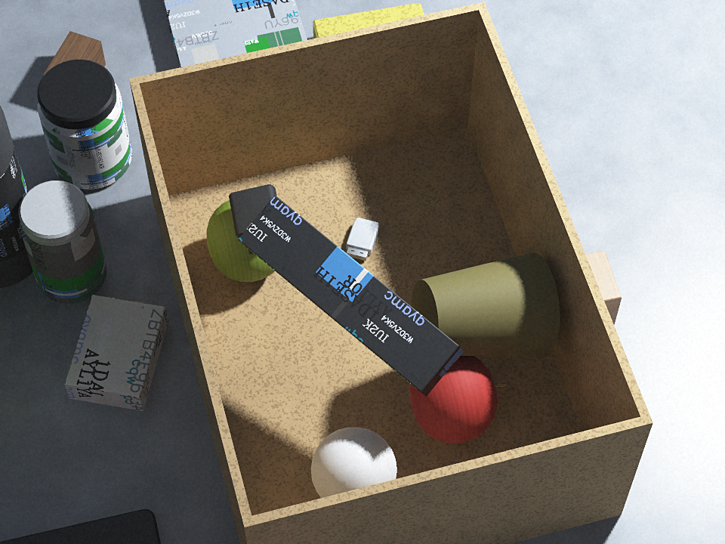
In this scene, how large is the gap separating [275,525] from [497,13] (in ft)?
2.09

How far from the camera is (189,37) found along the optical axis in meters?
1.57

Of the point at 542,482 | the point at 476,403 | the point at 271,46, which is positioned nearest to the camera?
the point at 542,482

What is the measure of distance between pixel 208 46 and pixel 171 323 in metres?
0.28

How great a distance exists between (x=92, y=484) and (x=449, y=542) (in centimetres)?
29.5

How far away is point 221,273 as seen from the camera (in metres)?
1.47

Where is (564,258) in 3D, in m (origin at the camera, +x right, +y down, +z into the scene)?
(0.157, -0.011, 1.318)

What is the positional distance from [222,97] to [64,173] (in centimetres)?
18.0

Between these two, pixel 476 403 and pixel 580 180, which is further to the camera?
pixel 580 180

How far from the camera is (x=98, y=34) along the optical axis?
160.4cm

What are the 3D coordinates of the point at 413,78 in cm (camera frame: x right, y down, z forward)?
(4.4, -16.7, 145.9)

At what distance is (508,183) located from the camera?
1442 mm

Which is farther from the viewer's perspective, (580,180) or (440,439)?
(580,180)

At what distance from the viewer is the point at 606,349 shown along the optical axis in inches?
49.69

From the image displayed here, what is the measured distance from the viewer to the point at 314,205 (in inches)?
59.18

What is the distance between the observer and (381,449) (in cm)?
130.0

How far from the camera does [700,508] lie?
1.36 metres
